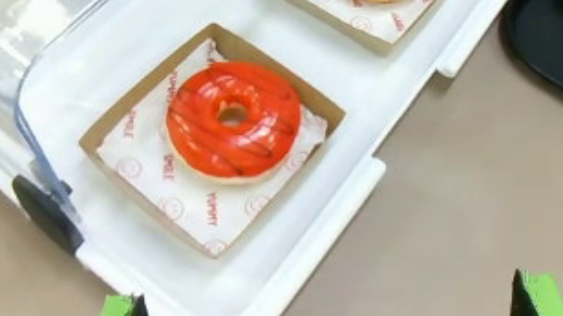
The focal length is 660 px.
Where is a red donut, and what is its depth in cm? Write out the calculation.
Location: (234, 117)
Edge pixels: (178, 93), (289, 148)
Span in the image = √((289 − 178)² + (148 − 93)²) = 124 px
Physical span ≈ 8.8 cm
Distance from the camera = focal length × physical span ÷ span in the image = 660 × 8.8 ÷ 124 = 46.8 cm
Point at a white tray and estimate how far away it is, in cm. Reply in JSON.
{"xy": [223, 302], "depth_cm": 41.8}
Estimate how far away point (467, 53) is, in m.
0.520
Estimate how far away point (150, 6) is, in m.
0.543
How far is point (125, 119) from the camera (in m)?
0.483
